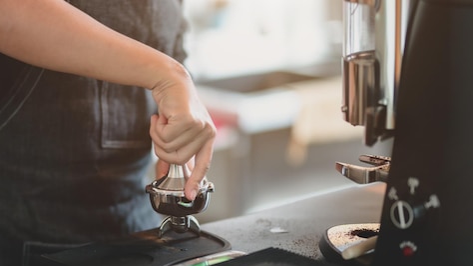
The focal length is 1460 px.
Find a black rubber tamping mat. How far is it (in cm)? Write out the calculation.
Position in the image: (141, 251)
Endpoints: (47, 259), (229, 243)
Span in pixels = √((229 − 47)² + (259 − 243)²) = 183 px
Physical span ≈ 18.5 cm
Depth = focal length × physical span / span in pixels = 1460 × 18.5 / 183 = 147.6 cm
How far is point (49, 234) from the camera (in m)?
1.78
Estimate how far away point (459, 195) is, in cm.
137.5
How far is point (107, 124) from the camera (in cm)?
179.0
